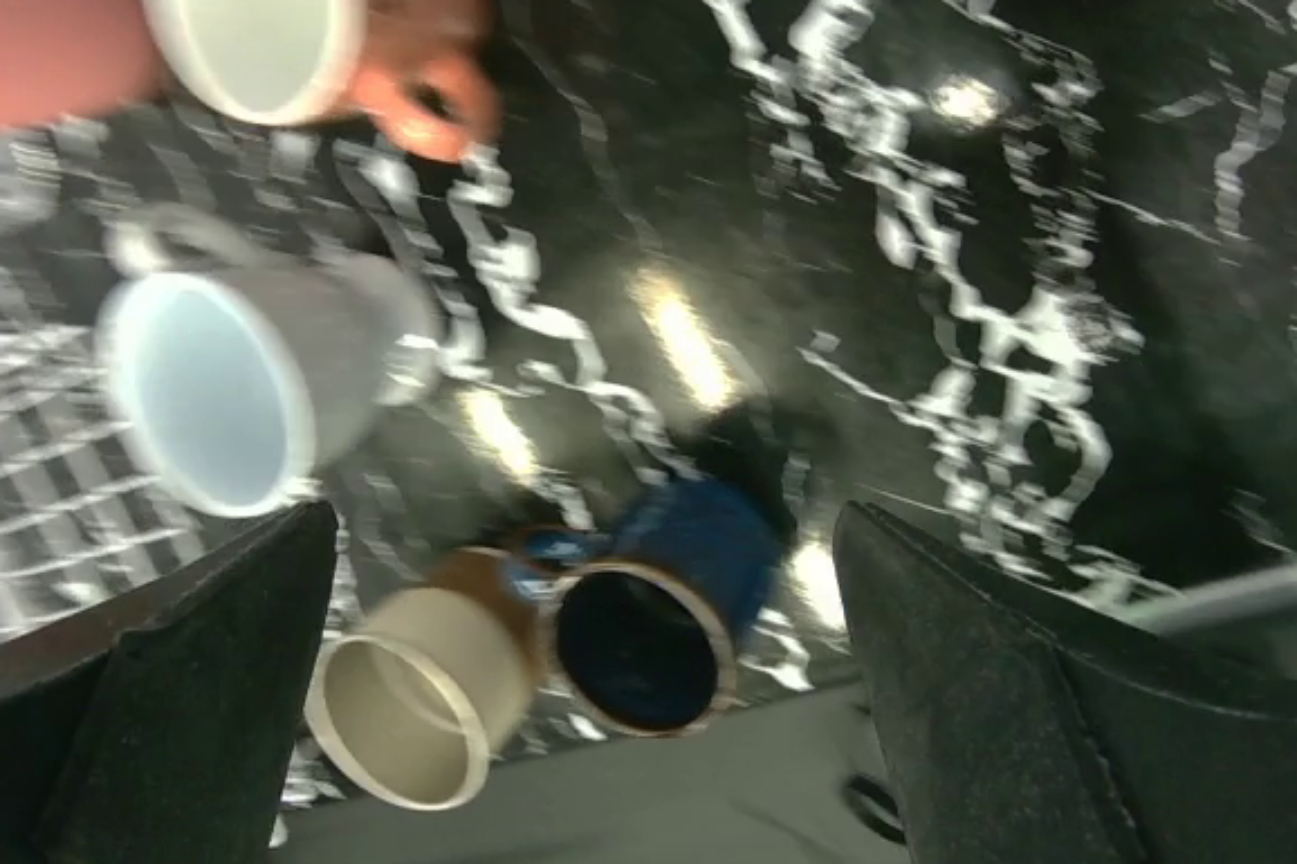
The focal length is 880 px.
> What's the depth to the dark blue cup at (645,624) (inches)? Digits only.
12.5
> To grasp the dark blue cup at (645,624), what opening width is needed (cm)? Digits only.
5.4
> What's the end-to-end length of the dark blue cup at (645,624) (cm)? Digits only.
8.8
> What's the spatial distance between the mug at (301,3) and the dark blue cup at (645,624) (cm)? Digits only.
22.7
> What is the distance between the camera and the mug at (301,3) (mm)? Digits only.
241
